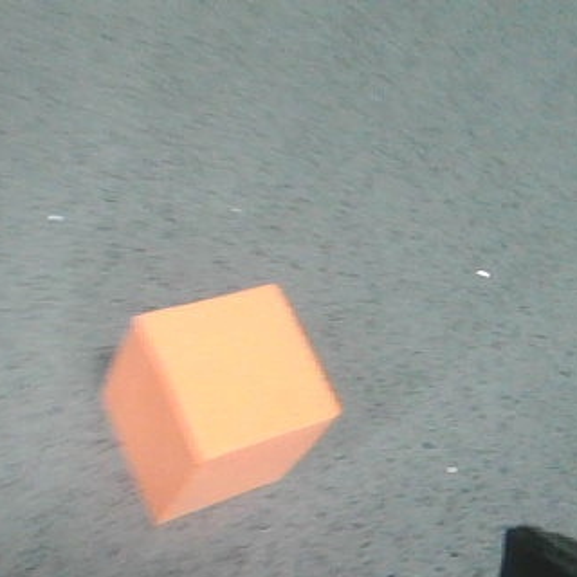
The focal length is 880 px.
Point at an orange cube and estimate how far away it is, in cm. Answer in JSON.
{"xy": [217, 392], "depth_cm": 30.2}
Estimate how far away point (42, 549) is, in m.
0.32
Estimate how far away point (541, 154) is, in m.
0.52
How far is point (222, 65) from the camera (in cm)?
47.8
